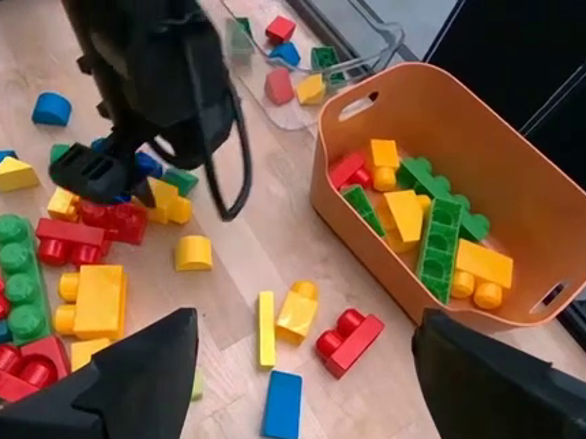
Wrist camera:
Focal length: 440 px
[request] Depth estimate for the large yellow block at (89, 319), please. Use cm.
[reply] Roughly 38.3 cm from the viewpoint.
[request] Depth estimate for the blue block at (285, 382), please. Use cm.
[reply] Roughly 40.1 cm from the viewpoint.
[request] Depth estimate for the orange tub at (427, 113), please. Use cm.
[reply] Roughly 49.6 cm from the viewpoint.
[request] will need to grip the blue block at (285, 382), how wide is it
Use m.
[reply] Probably around 0.031 m.
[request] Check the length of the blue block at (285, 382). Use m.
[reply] 0.056 m, roughly.
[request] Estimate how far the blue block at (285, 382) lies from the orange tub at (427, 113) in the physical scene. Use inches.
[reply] Roughly 13.1 in.
